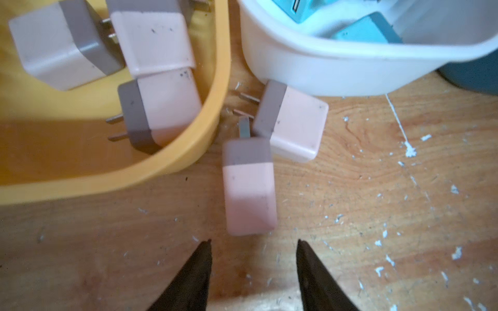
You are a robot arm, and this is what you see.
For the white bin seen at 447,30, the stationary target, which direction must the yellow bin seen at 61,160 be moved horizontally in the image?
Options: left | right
right
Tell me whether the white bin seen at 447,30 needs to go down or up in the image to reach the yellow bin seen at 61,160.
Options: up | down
down
